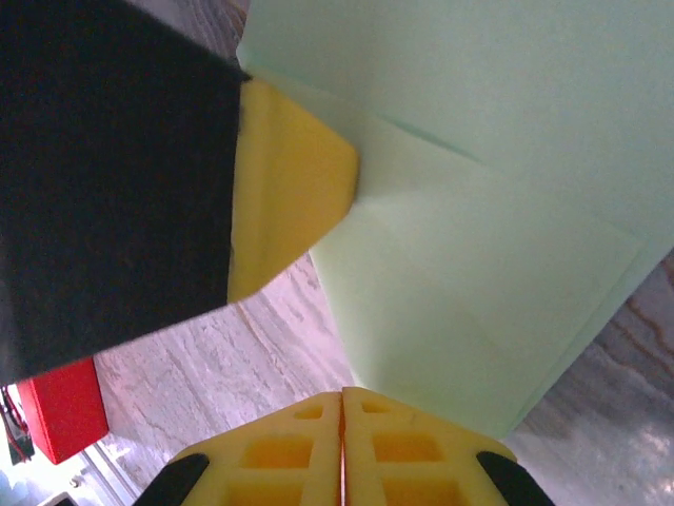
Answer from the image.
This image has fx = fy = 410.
**Question:** So which is further, the surface at column 159, row 346 or the surface at column 500, row 348? Tell me briefly.
**Answer:** The surface at column 159, row 346, it's more distant.

**Question:** Along the viewing direction, how far away is the surface at column 598, row 96? Tell me briefly.
**Answer:** Roughly 0.064 m.

**Question:** What distance separates the surface at column 256, row 246 from the camera? Tell me briefly.
**Answer:** About 0.065 m.

**Question:** I want to know how far the surface at column 223, row 412 is from the camera. Tell me briefly.
**Answer:** Somewhere near 0.158 m.

**Question:** What's the 3D distance the surface at column 598, row 96 to the surface at column 223, row 412? Tell me briefly.
**Answer:** Close to 0.153 m.

**Question:** For this image, determine the depth of the surface at column 252, row 335. Tell me briefly.
**Answer:** Somewhere near 0.133 m.

**Question:** Estimate the distance between the camera and the surface at column 474, row 236. Tell me briefly.
**Answer:** Looks like 0.082 m.

